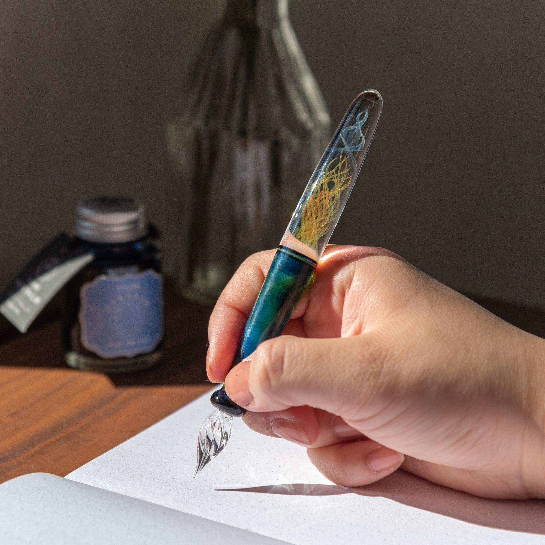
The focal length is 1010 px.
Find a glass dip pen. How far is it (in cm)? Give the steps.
Location: (298, 255)
Endpoints: (195, 475), (375, 91)
Size in the image = √((375 − 195)² + (475 − 91)²) = 424 px
Physical size ≈ 12.9 cm
Distance from the camera = focal length × physical size ÷ size in the image = 1010 × 12.9 ÷ 424 = 30.7 cm
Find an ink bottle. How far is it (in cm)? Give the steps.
Location: (114, 290)
Endpoints: (111, 371), (116, 196)
Size in the image = √((116 − 111)² + (371 − 196)²) = 175 px
Physical size ≈ 7.1 cm
Distance from the camera = focal length × physical size ÷ size in the image = 1010 × 7.1 ÷ 175 = 41.0 cm
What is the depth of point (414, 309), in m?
0.300
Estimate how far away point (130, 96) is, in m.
0.529
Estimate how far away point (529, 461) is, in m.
0.297
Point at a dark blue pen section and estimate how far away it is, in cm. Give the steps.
Location: (271, 311)
Endpoints: (220, 409), (300, 254)
Size in the image = √((300 − 220)² + (409 − 254)²) = 174 px
Physical size ≈ 5.3 cm
Distance from the camera = focal length × physical size ÷ size in the image = 1010 × 5.3 ÷ 174 = 30.8 cm
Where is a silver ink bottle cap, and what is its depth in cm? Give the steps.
Location: (110, 219)
Endpoints: (75, 219), (144, 219)
Size in the image = 144 − 75 = 69 px
Physical size ≈ 2.8 cm
Distance from the camera = focal length × physical size ÷ size in the image = 1010 × 2.8 ÷ 69 = 41.0 cm
